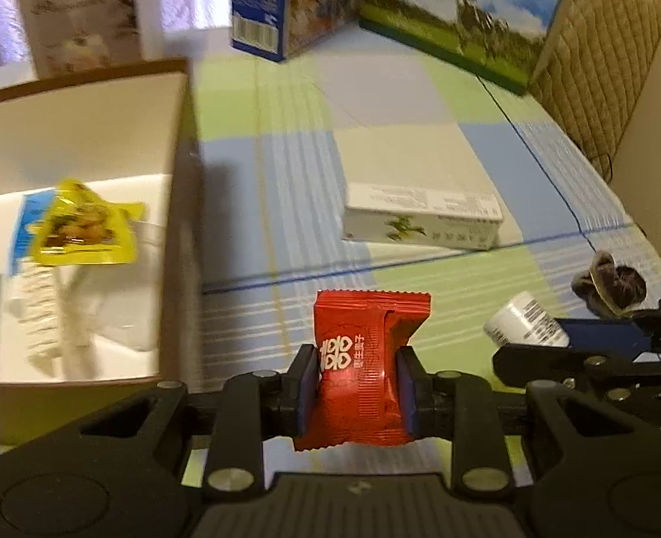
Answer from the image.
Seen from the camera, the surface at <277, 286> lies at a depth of 12.5 inches.
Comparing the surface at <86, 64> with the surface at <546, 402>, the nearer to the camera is the surface at <546, 402>.
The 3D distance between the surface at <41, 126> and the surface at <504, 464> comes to 15.2 inches.
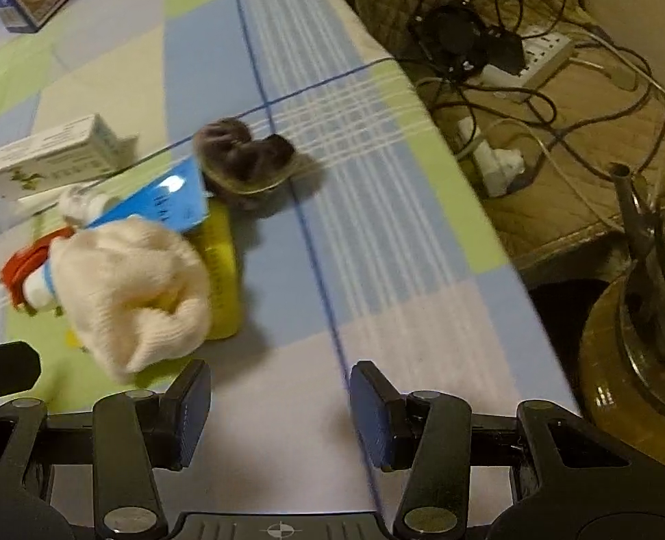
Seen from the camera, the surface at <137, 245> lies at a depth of 9.0 inches.
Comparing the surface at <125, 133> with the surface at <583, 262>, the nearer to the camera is the surface at <125, 133>.
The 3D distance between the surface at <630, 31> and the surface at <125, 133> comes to 29.2 inches.
